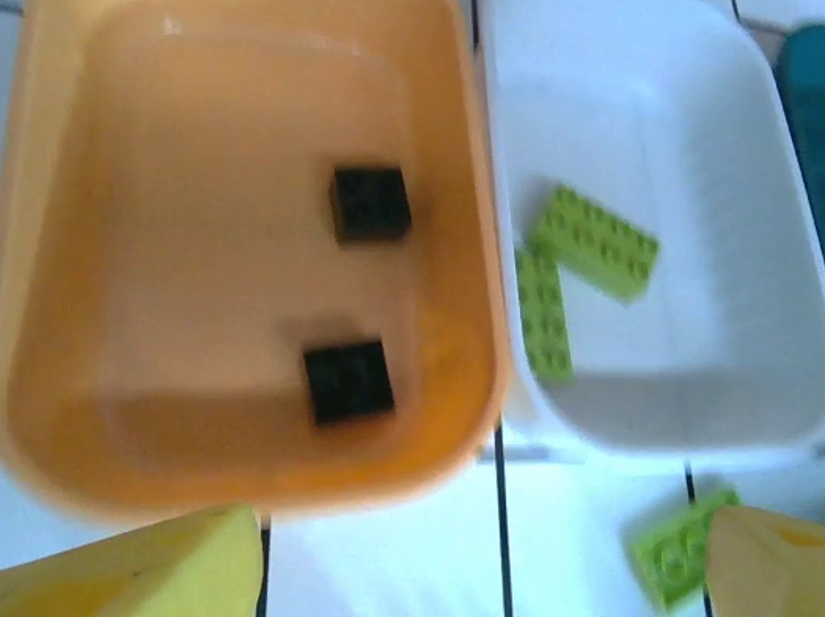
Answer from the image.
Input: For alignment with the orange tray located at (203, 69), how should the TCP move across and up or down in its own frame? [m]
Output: Left 0.130 m, up 0.044 m
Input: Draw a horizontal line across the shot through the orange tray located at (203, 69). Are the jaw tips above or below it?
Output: Below
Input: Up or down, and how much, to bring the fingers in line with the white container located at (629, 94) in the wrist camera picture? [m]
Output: Up 0.022 m
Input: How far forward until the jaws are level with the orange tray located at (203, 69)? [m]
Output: 0.243 m
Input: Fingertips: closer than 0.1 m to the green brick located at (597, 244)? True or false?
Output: False
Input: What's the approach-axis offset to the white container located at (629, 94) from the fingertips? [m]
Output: 0.323 m
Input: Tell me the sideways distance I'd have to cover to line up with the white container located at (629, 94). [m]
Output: Right 0.091 m
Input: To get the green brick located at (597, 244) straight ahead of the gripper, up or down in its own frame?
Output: Down
